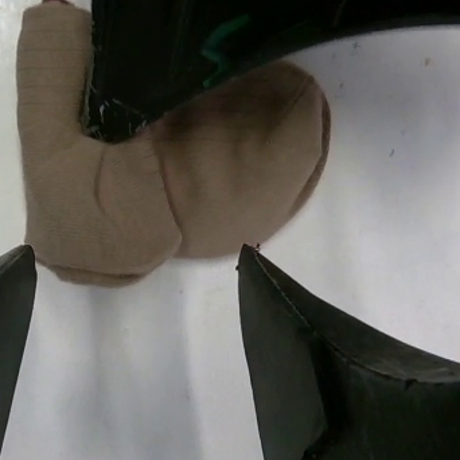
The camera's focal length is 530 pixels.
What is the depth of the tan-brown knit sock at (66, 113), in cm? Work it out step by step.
True size: about 9.6 cm
Edge pixels: (34, 7), (118, 284)
Apparent size = sqrt((118 - 34)^2 + (284 - 7)^2) = 289 px
Depth = focal length * true size / apparent size = 530 * 9.6 / 289 = 17.6 cm
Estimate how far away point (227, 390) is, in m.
0.23
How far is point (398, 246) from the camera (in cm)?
22.6
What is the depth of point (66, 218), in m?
0.17
